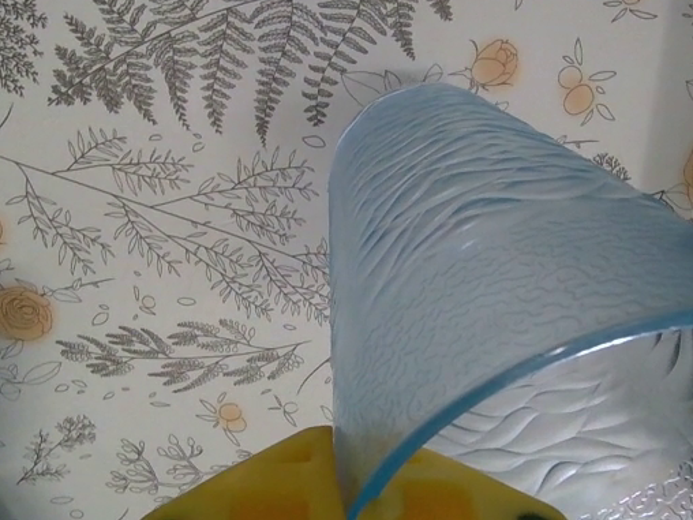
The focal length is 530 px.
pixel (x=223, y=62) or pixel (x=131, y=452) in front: pixel (x=223, y=62)
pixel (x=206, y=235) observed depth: 22.6 cm
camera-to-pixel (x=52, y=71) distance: 19.9 cm
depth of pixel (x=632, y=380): 12.5 cm
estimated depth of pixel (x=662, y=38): 21.2 cm
